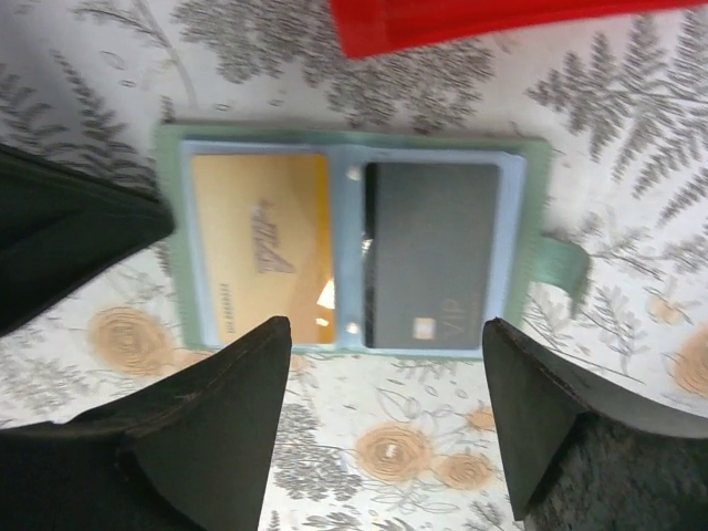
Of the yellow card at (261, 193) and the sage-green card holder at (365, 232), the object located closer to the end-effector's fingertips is the sage-green card holder.
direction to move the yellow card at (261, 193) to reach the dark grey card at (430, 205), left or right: right
